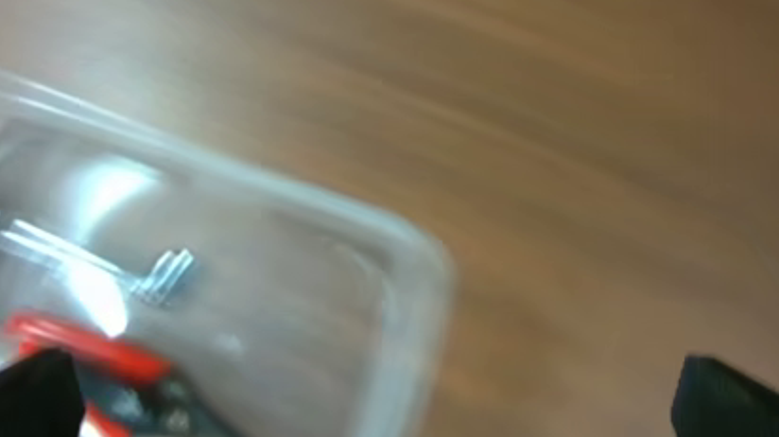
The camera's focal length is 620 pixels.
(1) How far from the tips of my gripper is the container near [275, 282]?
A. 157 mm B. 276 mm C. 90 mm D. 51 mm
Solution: B. 276 mm
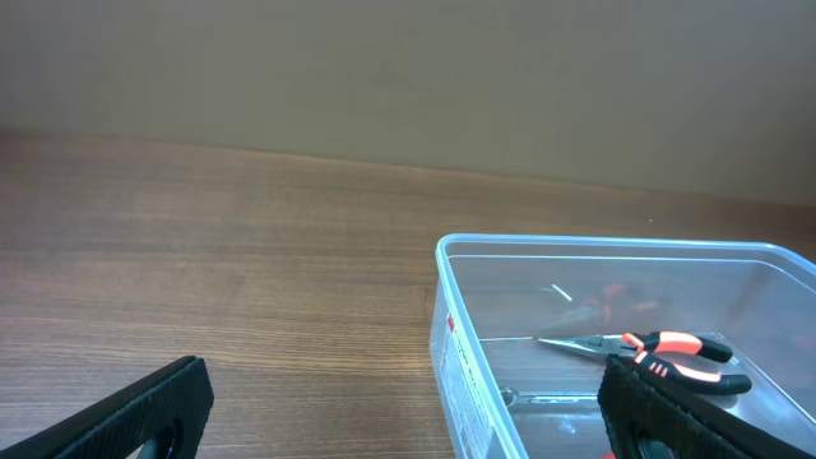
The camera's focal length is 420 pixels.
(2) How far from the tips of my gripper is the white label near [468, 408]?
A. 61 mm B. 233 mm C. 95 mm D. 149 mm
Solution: D. 149 mm
